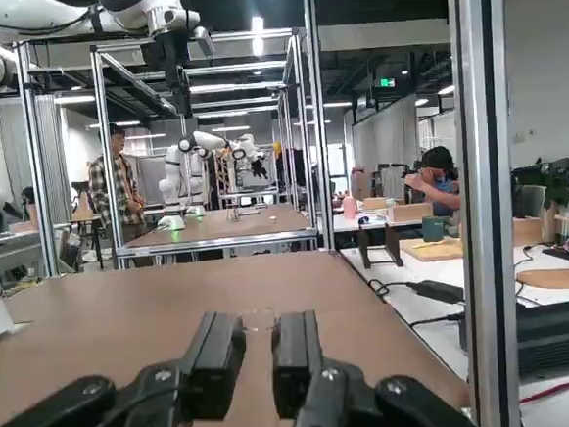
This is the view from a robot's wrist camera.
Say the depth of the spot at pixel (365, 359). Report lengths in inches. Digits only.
25.6

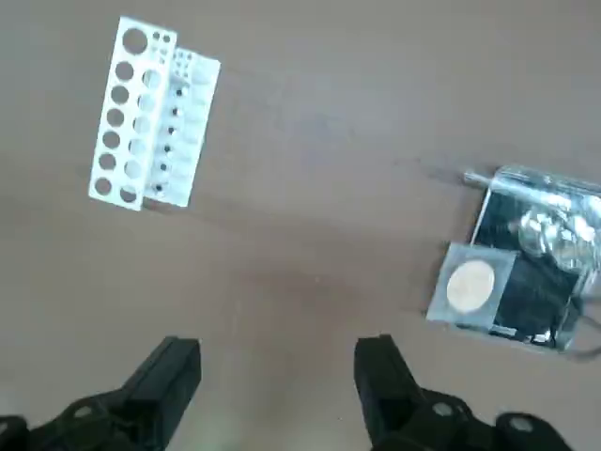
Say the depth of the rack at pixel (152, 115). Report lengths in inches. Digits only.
17.6

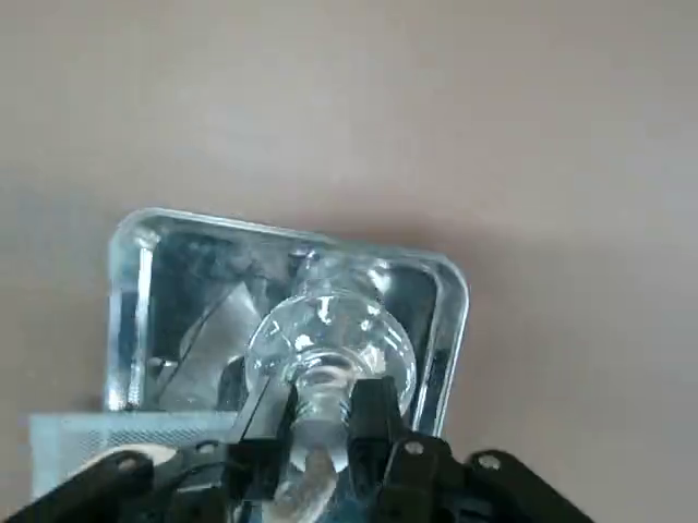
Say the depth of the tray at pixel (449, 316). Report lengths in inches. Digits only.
9.9

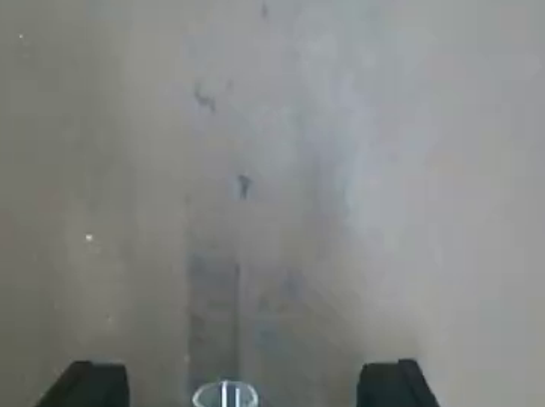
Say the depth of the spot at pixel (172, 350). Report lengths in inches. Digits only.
8.1

